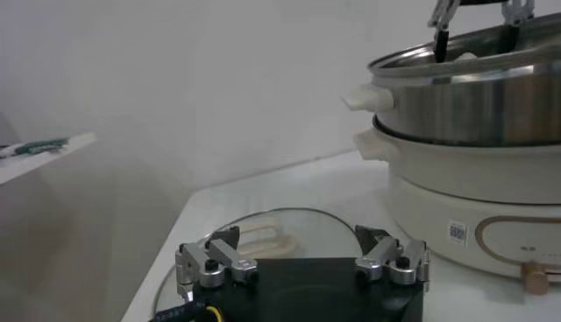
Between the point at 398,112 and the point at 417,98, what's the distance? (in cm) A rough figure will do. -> 3 cm
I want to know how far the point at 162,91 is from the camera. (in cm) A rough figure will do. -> 63 cm
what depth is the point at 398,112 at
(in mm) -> 300 mm
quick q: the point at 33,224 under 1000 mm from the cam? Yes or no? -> yes
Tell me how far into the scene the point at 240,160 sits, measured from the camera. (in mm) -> 698 mm
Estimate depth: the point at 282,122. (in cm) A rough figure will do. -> 68 cm
